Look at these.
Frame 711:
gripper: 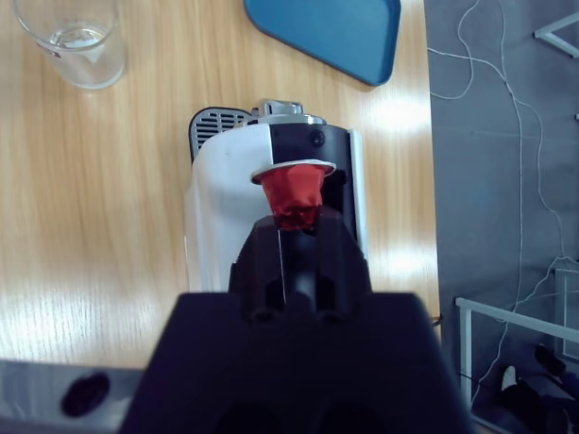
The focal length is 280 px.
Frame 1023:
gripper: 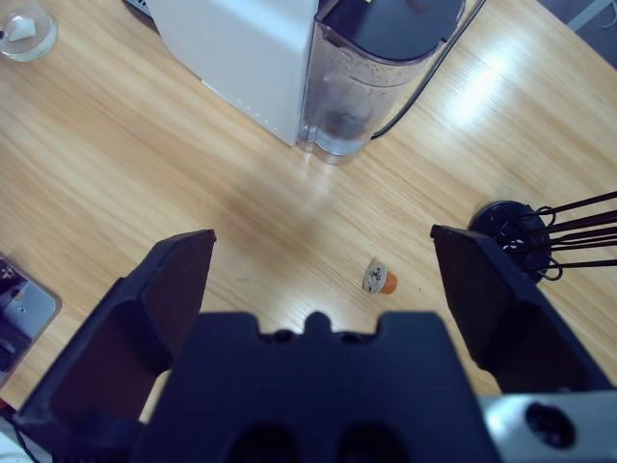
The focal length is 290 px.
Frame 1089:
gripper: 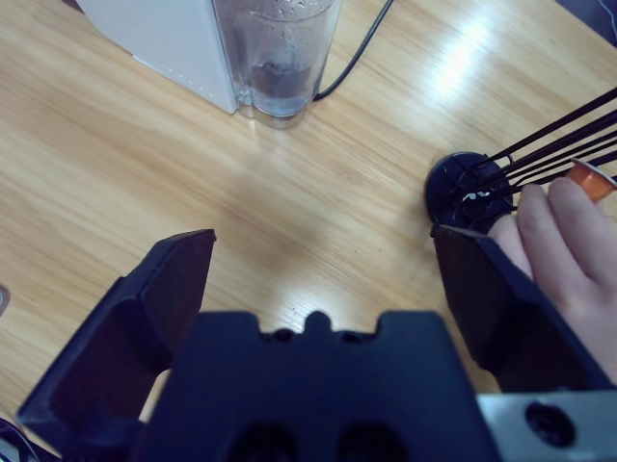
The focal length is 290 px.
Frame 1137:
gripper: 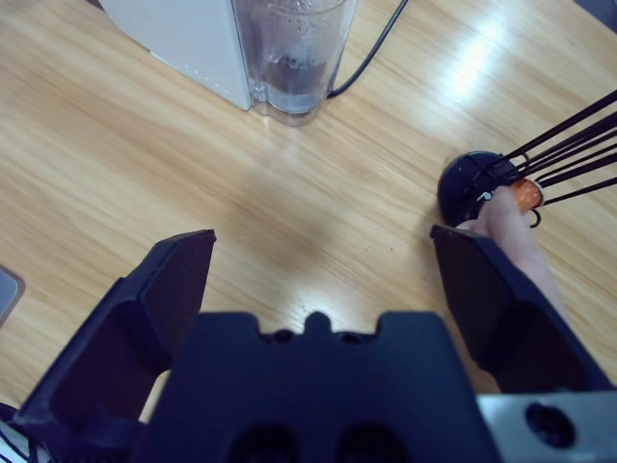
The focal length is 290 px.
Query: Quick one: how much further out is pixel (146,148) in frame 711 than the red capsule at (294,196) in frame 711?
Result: around 19.9 cm
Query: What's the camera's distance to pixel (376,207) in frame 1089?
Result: around 33.0 cm
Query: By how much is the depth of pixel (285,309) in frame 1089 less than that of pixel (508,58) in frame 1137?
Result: 6.2 cm
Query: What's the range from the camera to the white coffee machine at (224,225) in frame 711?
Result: around 15.3 cm
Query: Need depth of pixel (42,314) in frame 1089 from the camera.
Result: around 26.9 cm
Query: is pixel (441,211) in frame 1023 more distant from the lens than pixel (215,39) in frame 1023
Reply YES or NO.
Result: YES
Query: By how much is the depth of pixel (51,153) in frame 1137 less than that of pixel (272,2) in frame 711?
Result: 7.7 cm
